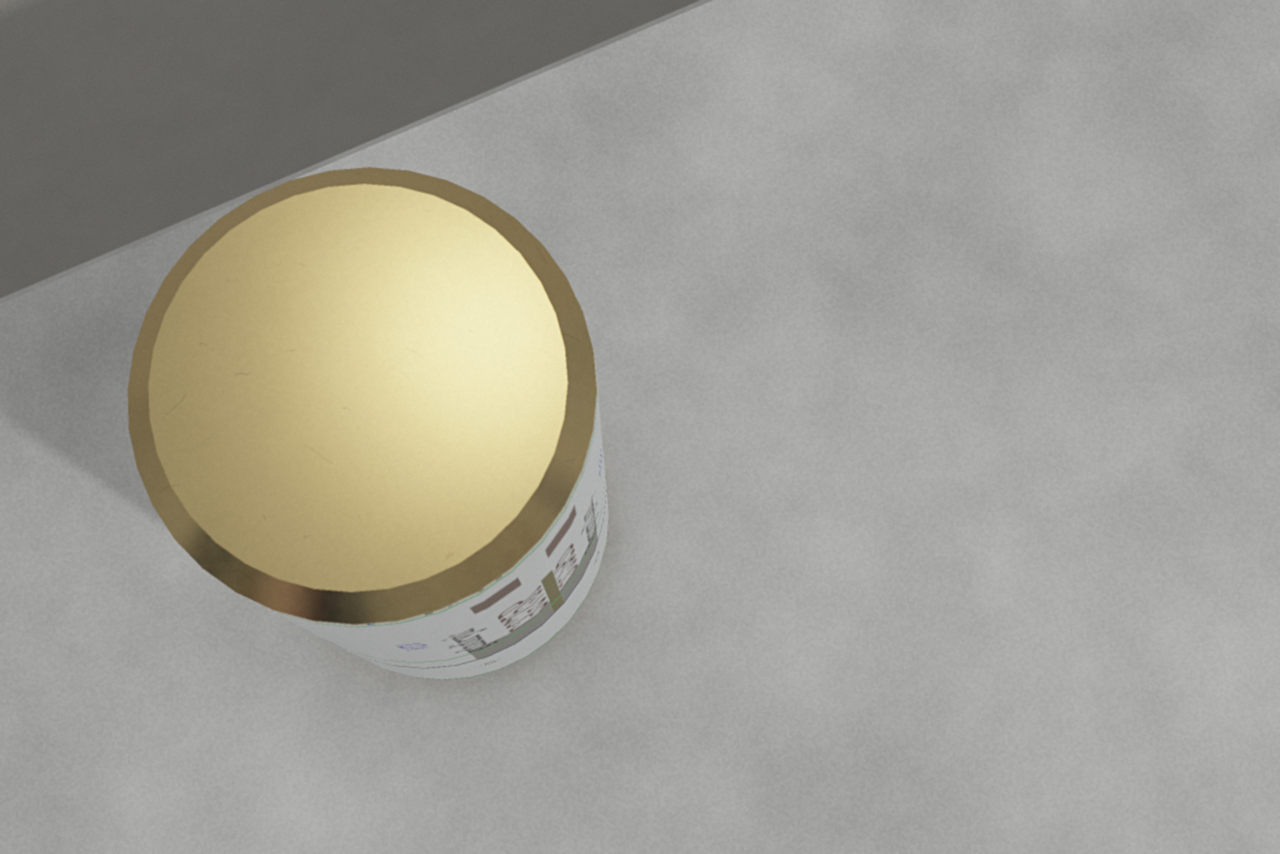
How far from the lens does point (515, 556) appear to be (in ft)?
0.797

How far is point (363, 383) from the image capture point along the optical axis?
0.244 m

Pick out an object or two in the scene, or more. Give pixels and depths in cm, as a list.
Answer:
- can [378, 420]: 24.3 cm

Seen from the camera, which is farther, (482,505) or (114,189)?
(114,189)

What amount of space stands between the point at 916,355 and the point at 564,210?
0.265 ft

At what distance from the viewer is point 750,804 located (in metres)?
0.352

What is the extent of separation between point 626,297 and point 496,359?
0.131 metres

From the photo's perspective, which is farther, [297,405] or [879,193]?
[879,193]

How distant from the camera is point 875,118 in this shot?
38.2cm

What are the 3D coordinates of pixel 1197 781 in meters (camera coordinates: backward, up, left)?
(-0.354, -0.071, -0.112)

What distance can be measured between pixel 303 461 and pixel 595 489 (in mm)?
57

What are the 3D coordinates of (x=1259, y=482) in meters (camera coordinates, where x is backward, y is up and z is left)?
(-0.366, -0.012, -0.128)

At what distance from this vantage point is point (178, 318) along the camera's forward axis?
0.246 m

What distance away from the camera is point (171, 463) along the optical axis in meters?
0.242

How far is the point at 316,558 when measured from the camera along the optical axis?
0.786ft

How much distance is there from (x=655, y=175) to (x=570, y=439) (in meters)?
0.147

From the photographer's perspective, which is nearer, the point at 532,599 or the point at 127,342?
the point at 532,599

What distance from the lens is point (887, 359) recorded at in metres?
0.371
